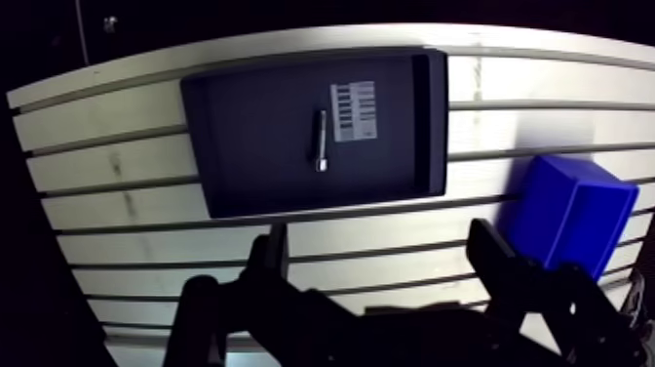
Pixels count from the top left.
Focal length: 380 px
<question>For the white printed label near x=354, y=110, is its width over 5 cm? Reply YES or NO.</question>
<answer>NO</answer>
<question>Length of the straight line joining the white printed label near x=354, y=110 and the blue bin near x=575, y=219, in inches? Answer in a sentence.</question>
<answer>In the real scene, the white printed label near x=354, y=110 and the blue bin near x=575, y=219 are separated by 11.7 in, point to point.</answer>
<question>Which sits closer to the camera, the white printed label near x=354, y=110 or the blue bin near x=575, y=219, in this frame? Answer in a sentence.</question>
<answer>Depth-wise, of the white printed label near x=354, y=110 and the blue bin near x=575, y=219, the nearer is the white printed label.</answer>
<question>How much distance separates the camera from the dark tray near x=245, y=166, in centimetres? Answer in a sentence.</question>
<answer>From the viewpoint of this photo, the dark tray near x=245, y=166 is 32.7 cm away.</answer>
